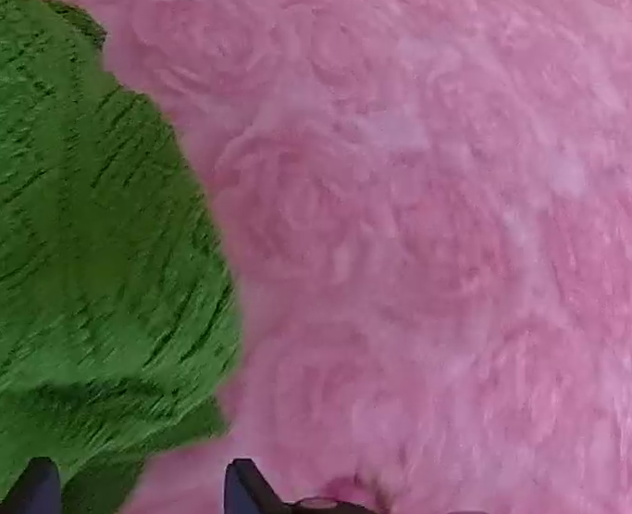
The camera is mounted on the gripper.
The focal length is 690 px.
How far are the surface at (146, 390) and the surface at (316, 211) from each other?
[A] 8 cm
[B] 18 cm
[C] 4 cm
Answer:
[B] 18 cm
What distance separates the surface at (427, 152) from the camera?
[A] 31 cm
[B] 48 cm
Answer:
[B] 48 cm
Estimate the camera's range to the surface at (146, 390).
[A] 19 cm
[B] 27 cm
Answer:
[B] 27 cm
